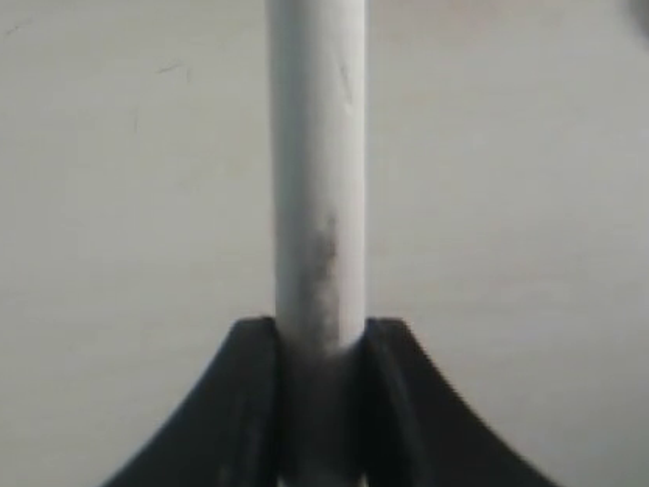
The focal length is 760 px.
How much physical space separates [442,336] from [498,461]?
0.691 feet

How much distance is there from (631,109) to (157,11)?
209 millimetres

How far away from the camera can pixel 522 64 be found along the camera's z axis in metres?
0.33

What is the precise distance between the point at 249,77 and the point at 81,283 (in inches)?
4.34

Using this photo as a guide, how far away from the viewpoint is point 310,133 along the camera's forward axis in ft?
0.33

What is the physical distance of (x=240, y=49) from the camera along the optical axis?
0.33m

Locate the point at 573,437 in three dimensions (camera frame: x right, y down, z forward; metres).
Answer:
(0.087, 0.067, 0.278)

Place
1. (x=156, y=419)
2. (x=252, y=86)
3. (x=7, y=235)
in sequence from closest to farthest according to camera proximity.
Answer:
1. (x=156, y=419)
2. (x=7, y=235)
3. (x=252, y=86)

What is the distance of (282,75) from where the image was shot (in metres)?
0.10

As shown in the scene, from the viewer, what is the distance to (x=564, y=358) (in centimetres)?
28.7

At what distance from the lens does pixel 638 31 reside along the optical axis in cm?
33.3

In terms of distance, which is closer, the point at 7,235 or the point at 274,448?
the point at 274,448

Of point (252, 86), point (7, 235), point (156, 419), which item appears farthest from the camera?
point (252, 86)

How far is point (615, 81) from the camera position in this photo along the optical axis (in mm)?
325

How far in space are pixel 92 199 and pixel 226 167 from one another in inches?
2.15

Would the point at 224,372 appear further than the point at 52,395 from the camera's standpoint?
No

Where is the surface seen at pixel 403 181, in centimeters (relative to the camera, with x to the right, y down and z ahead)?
(3.2, -2.5, 30.9)

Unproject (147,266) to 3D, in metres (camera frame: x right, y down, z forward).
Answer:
(-0.068, 0.009, 0.297)

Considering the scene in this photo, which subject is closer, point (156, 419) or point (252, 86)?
point (156, 419)

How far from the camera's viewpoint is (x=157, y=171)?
1.017 ft

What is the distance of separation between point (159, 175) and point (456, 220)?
0.12m

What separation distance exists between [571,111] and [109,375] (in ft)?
0.70

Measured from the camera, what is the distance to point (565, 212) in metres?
0.31
